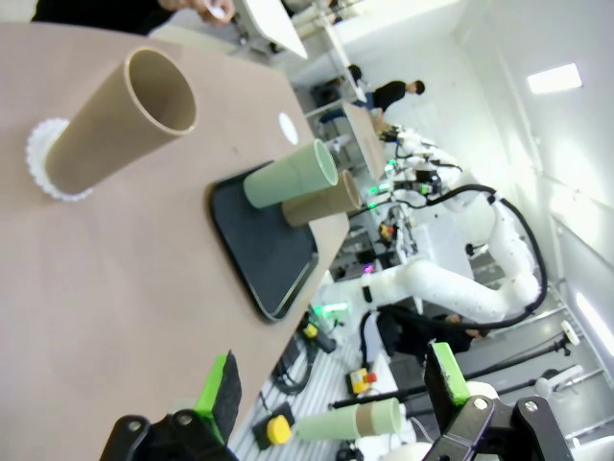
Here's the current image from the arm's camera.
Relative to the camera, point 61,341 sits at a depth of 25.2 centimetres.
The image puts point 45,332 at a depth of 23.9 centimetres.
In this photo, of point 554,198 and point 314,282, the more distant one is point 554,198.
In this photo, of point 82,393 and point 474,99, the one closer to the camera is point 82,393.
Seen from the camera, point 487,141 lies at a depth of 430.7 centimetres.
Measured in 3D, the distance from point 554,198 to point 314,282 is 408.3 centimetres.
